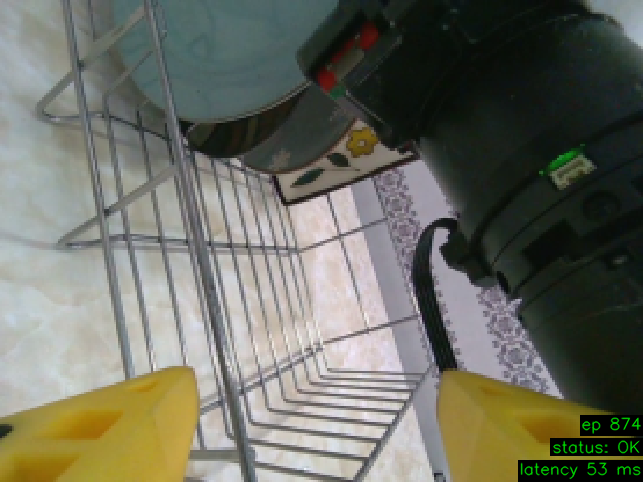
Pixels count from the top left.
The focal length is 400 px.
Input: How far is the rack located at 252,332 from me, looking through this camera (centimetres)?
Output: 35.4 centimeters
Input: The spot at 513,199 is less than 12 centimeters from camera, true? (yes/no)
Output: yes
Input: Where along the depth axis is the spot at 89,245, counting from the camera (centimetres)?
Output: 23.5 centimeters
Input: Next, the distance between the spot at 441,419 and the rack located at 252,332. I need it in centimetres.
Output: 27.8 centimeters
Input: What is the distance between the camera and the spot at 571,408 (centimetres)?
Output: 7.1 centimeters
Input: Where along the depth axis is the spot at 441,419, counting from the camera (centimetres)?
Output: 9.2 centimeters
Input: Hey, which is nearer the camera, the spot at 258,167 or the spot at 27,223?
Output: the spot at 27,223
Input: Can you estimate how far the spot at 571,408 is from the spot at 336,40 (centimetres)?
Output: 9.8 centimeters
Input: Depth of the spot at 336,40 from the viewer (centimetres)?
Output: 10.2 centimeters
